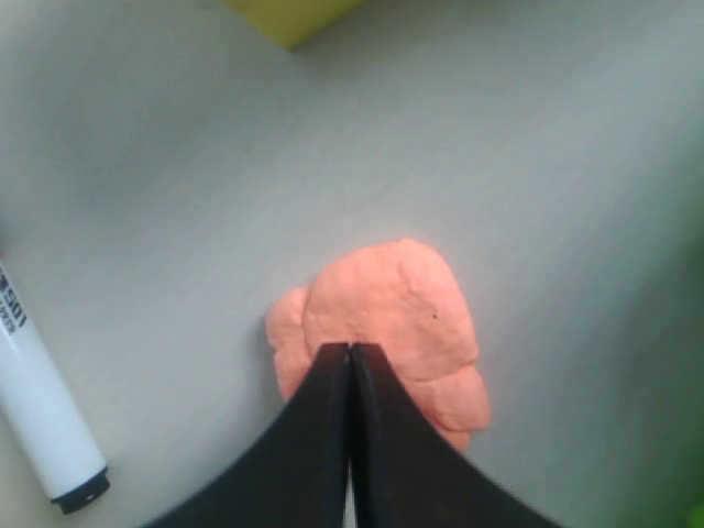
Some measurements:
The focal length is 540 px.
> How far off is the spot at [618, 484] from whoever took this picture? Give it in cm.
13.2 cm
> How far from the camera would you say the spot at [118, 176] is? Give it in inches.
5.7 in
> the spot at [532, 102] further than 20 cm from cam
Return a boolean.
false
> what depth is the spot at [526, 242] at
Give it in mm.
130 mm
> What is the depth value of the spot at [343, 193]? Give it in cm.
13.6 cm
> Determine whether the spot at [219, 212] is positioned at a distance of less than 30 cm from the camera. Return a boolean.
true
